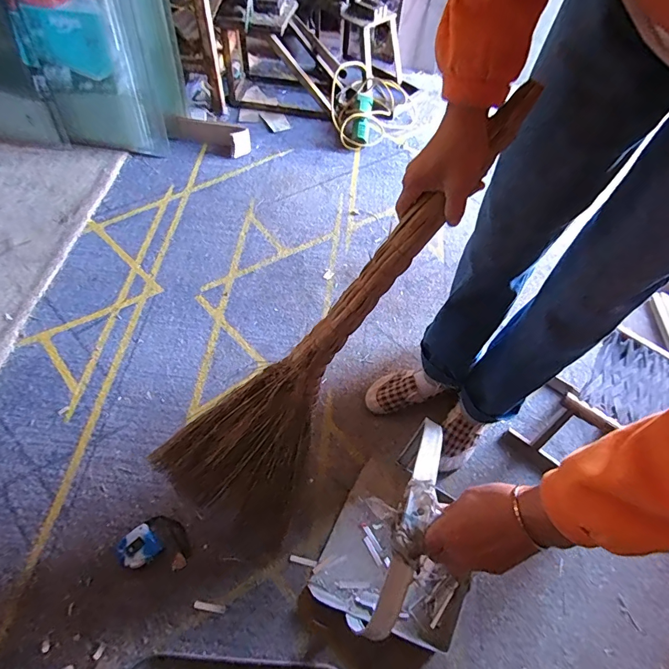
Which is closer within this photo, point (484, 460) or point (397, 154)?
point (484, 460)

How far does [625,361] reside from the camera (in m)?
0.81

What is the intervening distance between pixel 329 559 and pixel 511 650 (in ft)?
1.23

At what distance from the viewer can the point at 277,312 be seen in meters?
1.12

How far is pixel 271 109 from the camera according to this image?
1547 millimetres

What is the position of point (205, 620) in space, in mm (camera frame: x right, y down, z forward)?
(-238, 526, 752)

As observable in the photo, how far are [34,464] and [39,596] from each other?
0.26 metres

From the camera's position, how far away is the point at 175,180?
1348 millimetres

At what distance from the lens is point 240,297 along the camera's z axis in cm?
112.9

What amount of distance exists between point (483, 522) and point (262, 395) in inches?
14.30

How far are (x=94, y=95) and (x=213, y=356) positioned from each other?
2.03 meters

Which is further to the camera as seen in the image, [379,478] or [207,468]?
[379,478]

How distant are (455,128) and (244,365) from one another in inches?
30.20

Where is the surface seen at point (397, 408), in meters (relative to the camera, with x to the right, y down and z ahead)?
(0.144, 0.170, 0.943)

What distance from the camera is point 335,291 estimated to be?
1.16 metres

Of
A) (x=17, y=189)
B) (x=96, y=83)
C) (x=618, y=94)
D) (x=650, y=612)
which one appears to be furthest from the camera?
(x=96, y=83)

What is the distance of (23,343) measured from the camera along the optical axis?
1.01 metres

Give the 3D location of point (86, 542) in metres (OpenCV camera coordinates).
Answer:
(-0.487, 0.409, 0.802)

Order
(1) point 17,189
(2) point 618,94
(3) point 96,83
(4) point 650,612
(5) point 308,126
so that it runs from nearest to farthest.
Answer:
1. (2) point 618,94
2. (4) point 650,612
3. (1) point 17,189
4. (5) point 308,126
5. (3) point 96,83

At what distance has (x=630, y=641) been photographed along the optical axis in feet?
2.55

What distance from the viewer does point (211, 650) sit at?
72.5 cm

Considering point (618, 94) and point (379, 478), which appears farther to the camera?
point (379, 478)

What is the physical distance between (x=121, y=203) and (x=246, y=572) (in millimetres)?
1118
